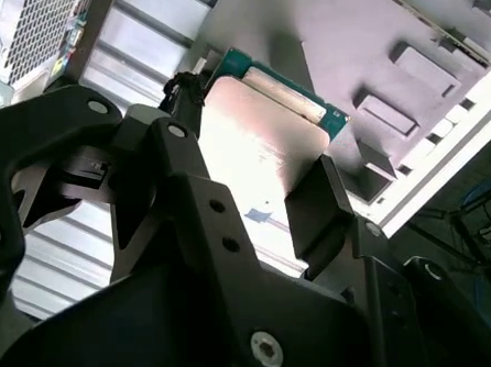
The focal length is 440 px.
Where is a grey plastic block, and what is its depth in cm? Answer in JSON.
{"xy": [406, 57], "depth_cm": 34.4}
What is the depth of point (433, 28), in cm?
33.5
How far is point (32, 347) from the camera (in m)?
0.06
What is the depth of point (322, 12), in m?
0.34
